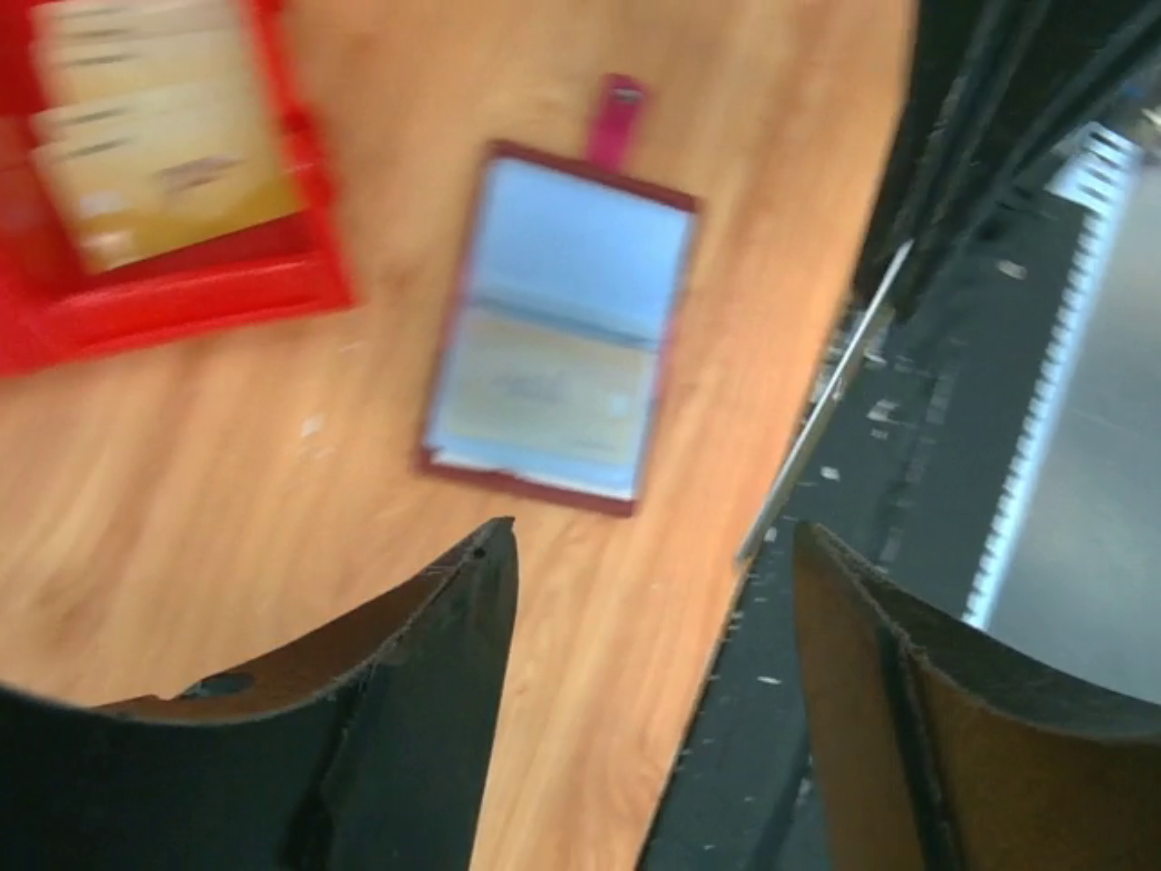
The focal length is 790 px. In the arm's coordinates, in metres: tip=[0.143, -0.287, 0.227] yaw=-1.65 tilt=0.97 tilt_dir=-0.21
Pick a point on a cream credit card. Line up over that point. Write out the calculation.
Cream credit card: pixel (546, 391)
Where the gripper would land: (561, 512)
Error right in the image ~ -0.008 m
Error up in the image ~ 0.056 m
Image right, in the arm's axes = (cos(yaw), sin(yaw)) = (cos(-1.65), sin(-1.65)) = (-0.079, -0.997)
Image up, in the arm's axes = (-sin(yaw), cos(yaw)) = (0.997, -0.079)
Move = error right * image right + error up * image up = -0.008 * (-0.079, -0.997) + 0.056 * (0.997, -0.079) = (0.056, 0.004) m
Goal = tip + move = (0.143, -0.287) + (0.056, 0.004) = (0.199, -0.283) m
Length of the move = sqrt(0.056**2 + 0.004**2) = 0.056 m
Lined up before moving (within 0.02 m)? 0.056 >= 0.02, so no
